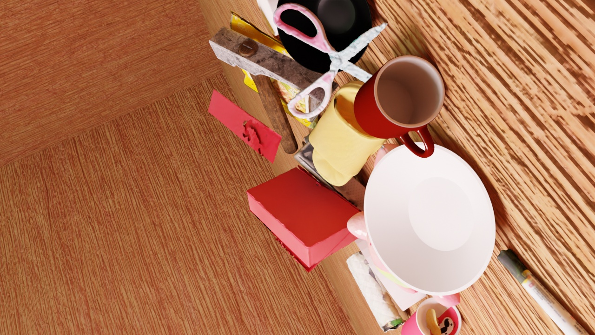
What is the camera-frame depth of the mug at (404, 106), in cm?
45.8
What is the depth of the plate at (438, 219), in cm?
49.7
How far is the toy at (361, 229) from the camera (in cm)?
59.6
